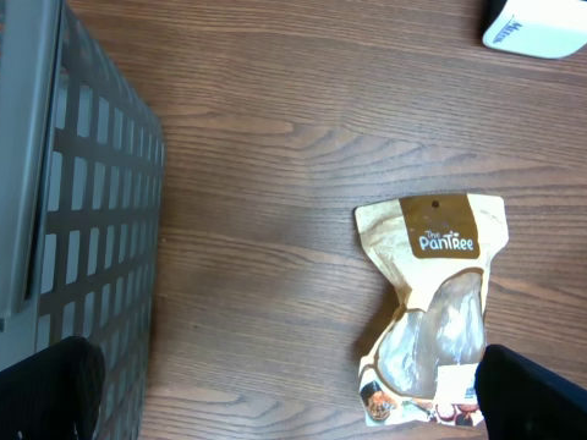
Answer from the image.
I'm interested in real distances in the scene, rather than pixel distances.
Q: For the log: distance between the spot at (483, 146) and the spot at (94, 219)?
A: About 14.4 inches apart.
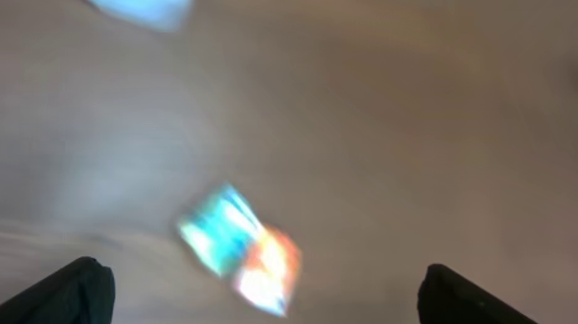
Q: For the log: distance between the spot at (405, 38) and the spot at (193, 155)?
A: About 15.4 inches apart.
